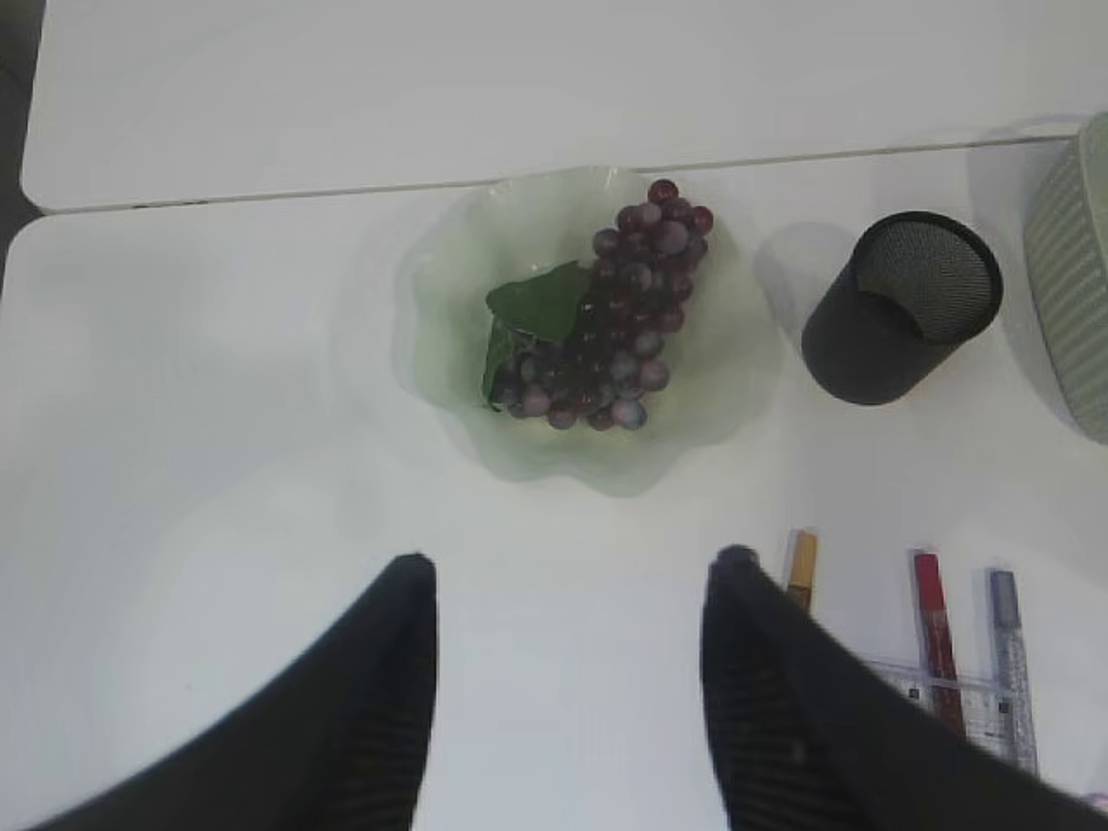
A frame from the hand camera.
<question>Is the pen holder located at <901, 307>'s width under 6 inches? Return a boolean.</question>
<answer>true</answer>
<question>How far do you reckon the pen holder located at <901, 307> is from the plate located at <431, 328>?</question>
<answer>They're about 12.2 inches apart.</answer>
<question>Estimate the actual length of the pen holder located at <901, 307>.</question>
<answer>I'd say 4.9 inches.</answer>
